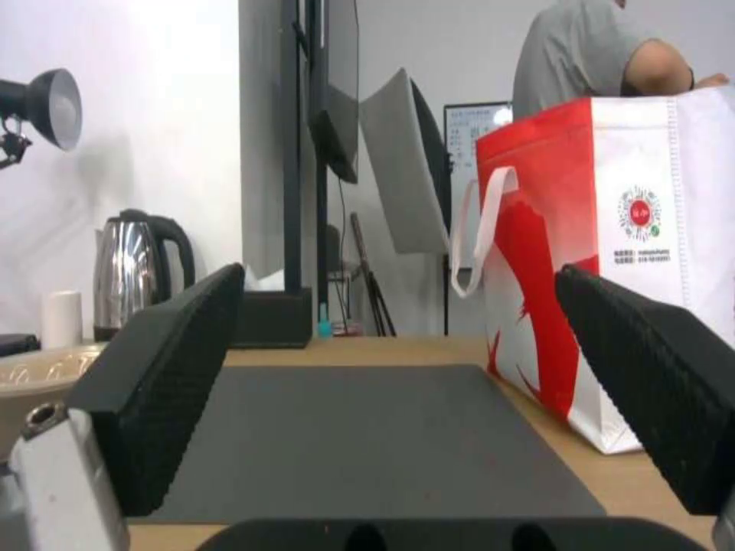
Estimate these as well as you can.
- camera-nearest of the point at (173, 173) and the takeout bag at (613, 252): the takeout bag at (613, 252)
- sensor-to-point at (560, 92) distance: 41.7 inches
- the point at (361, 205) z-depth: 124.4 inches
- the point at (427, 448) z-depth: 16.3 inches
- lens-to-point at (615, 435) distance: 15.6 inches
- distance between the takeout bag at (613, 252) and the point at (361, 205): 111.0 inches
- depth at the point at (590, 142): 15.6 inches
